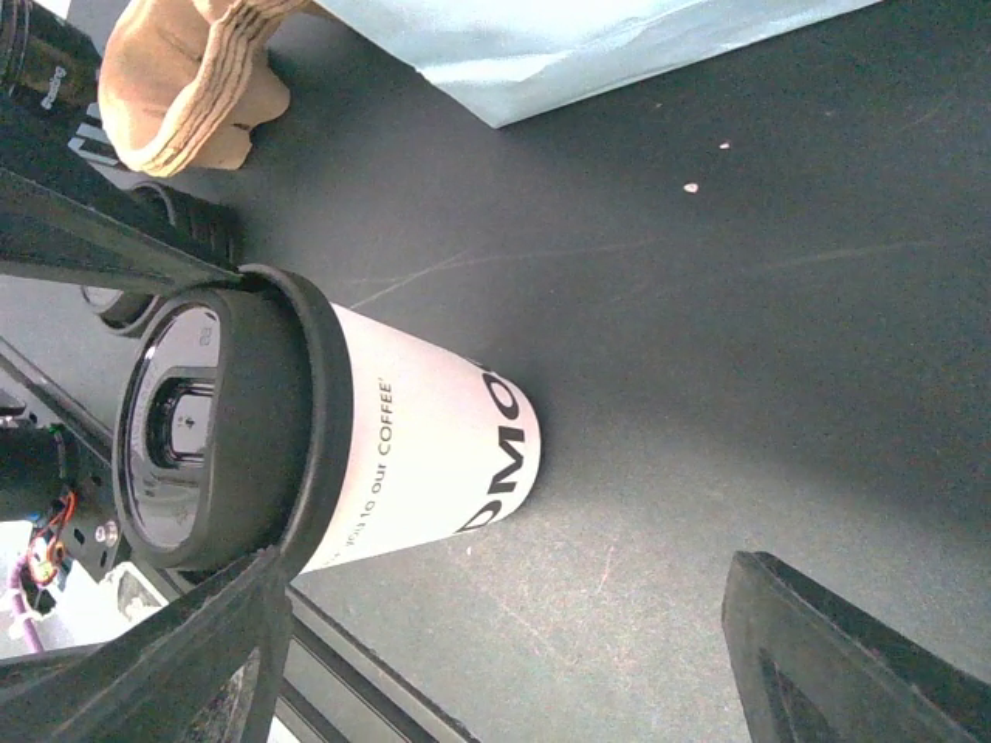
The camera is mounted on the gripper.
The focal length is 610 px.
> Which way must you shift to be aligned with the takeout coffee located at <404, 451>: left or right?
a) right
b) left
b) left
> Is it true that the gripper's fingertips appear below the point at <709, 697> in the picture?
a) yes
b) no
b) no
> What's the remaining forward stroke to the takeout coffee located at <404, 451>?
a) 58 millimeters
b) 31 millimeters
a) 58 millimeters
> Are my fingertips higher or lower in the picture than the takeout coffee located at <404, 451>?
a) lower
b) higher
a) lower
